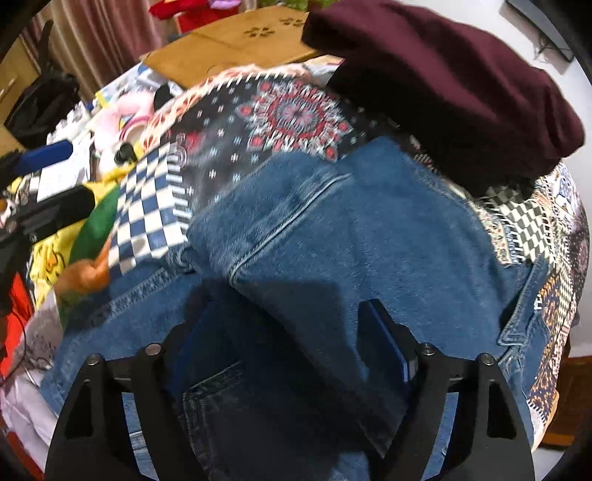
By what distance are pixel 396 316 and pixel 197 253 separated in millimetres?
121

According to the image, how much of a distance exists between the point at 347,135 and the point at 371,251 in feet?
0.373

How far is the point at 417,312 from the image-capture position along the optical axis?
0.387ft

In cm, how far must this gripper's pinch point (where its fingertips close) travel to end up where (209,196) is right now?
9.5

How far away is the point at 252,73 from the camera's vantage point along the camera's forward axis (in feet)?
0.602

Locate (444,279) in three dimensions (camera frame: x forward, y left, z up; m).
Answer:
(0.129, -0.106, -0.023)

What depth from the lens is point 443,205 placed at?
0.503 ft

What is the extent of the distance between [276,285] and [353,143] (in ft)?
0.468

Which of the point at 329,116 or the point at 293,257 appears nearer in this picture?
the point at 293,257

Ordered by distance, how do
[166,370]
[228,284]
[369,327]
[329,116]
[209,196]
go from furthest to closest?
[329,116] > [209,196] > [228,284] > [369,327] > [166,370]

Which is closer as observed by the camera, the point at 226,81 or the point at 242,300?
the point at 242,300

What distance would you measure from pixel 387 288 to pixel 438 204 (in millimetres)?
89

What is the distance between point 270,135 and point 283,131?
12 mm

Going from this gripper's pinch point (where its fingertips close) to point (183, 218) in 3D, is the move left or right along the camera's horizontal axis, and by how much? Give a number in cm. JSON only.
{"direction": "left", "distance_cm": 7.4}

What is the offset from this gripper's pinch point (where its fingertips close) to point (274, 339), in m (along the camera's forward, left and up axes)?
(-0.017, 0.009, -0.013)

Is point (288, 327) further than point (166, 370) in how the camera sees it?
Yes

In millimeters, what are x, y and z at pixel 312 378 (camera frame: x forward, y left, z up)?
(104, -12, -69)

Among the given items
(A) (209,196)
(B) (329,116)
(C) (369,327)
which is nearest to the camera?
(C) (369,327)

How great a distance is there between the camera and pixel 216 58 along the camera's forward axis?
34.6cm

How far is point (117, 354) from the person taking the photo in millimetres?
94

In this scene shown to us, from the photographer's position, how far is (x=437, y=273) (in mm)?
130

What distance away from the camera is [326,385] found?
101mm

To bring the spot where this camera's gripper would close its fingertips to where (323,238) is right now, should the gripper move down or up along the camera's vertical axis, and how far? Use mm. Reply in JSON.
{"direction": "up", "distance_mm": 40}

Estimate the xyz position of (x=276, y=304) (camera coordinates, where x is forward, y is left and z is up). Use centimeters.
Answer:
(11.4, 0.7, -3.0)

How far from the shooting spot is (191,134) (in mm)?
172

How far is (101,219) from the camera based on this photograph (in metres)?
0.159

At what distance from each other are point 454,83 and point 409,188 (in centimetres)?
11.9
